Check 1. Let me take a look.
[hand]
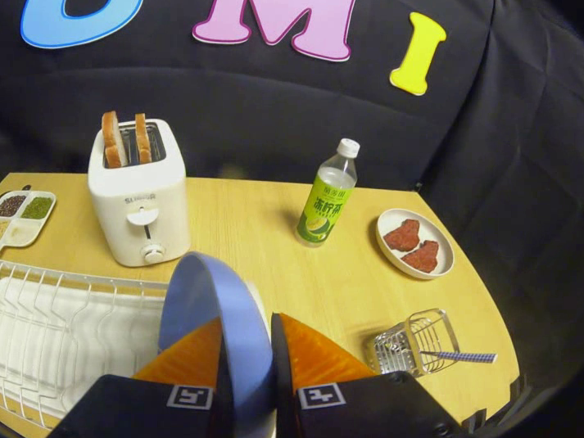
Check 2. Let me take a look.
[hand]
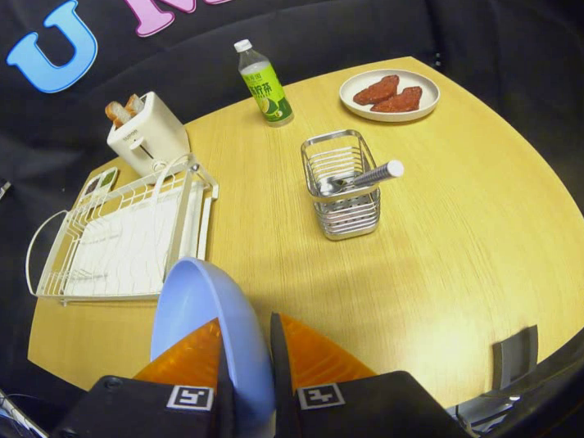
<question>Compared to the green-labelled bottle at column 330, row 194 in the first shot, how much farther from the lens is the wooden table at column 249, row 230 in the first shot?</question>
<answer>~7.5 cm</answer>
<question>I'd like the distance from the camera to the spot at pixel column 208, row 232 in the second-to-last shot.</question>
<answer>~43.4 cm</answer>
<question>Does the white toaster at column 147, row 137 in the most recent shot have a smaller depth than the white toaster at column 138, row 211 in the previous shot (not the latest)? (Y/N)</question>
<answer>N</answer>
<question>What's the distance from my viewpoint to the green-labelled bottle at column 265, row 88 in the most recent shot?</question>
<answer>~43.1 cm</answer>
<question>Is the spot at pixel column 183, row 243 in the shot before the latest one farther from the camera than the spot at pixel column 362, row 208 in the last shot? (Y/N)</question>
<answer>Y</answer>
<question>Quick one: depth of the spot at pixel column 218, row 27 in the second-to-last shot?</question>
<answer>~35.8 cm</answer>
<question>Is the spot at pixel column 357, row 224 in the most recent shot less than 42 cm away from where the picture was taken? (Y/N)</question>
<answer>Y</answer>
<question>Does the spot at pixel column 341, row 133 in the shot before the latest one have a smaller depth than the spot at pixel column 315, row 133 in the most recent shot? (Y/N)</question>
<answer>N</answer>
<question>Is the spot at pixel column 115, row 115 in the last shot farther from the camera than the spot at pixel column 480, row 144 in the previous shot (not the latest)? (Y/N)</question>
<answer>N</answer>
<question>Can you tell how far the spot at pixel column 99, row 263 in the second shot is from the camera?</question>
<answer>~44.7 cm</answer>
